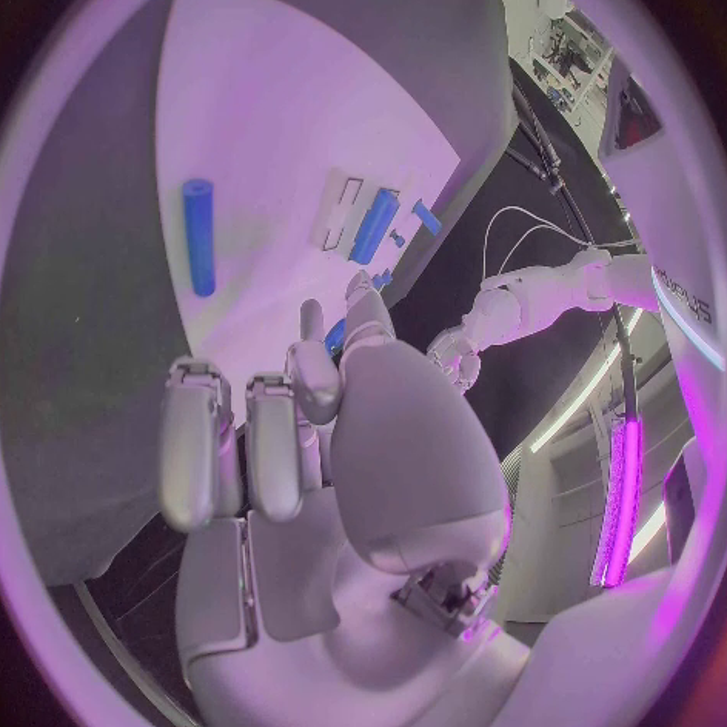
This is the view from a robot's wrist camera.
[INFO] the blue cylinder seen at <197, 234> depth from viewpoint (millimetres): 68
[INFO] estimated depth of the spot at <222, 355> (millimetres): 160
[INFO] the spot at <444, 201> vs the spot at <495, 265> nearer camera: spot at <444, 201>
[INFO] spatial distance the blue cylinder seen at <197, 234> to the spot at <199, 293> (millimetres): 30
[INFO] more distant: the spot at <344, 214> or the spot at <505, 213>: spot at <505, 213>
[INFO] direct distance the spot at <444, 201>–the spot at <344, 214> (millimetres): 322
